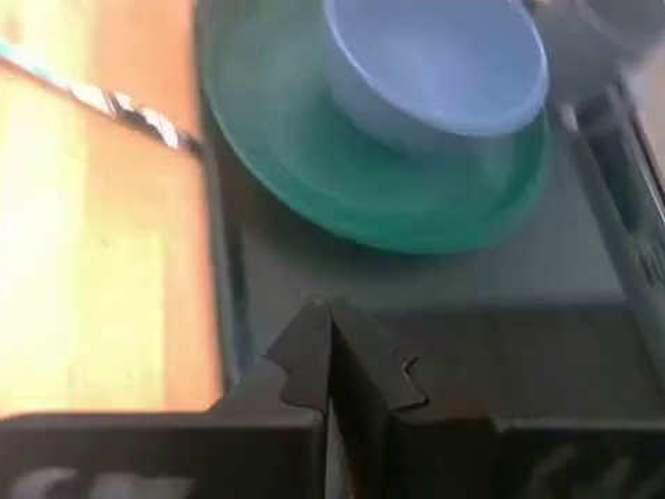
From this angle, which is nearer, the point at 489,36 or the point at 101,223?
the point at 101,223

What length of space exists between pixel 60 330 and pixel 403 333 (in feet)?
0.67

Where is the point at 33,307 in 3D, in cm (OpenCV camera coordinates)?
(-16.4, 3.2, 23.2)

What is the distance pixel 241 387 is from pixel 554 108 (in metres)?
0.40

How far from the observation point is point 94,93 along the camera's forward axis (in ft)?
0.93

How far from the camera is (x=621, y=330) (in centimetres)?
35.1

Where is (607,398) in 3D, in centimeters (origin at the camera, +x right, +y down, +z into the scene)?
(18.6, 10.2, 32.6)

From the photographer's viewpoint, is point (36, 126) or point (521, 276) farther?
point (521, 276)

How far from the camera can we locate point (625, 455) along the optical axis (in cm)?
3.7

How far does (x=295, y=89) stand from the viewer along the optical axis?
1.089 feet

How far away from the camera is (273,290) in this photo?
0.28 metres

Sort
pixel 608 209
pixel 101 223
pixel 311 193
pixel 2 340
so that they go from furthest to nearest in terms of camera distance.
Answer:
1. pixel 608 209
2. pixel 311 193
3. pixel 101 223
4. pixel 2 340

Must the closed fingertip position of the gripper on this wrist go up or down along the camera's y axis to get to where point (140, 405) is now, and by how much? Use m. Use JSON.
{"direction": "down", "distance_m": 0.066}

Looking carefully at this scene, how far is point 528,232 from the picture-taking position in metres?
0.36

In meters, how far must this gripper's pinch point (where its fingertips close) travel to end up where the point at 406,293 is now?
0.20

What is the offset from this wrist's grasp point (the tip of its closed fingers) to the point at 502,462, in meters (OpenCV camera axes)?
(0.013, -0.001, -0.073)

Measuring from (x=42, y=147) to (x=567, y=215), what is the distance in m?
0.38

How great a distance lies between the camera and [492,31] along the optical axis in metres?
0.32

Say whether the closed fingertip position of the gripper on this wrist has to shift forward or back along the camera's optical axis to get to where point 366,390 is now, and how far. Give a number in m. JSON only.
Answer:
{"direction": "back", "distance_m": 0.037}

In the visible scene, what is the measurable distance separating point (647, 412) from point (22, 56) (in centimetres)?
48.5

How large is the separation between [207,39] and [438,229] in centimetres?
19.5

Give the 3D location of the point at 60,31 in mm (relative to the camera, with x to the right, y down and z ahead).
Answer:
(-189, -152, 293)

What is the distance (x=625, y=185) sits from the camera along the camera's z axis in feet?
1.27

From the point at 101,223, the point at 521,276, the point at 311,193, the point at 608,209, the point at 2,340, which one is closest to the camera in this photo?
the point at 2,340

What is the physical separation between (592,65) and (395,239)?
202 millimetres

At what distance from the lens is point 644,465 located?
37mm

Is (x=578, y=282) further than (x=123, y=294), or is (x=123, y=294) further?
(x=578, y=282)
